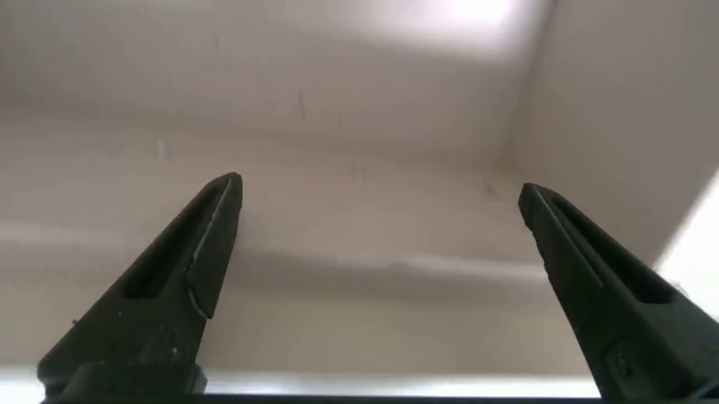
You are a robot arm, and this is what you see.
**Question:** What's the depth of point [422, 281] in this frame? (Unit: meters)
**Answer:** About 0.148 m.

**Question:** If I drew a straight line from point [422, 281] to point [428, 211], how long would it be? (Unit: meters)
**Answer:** About 0.043 m.

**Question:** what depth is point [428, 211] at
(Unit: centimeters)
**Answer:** About 18.0 cm.

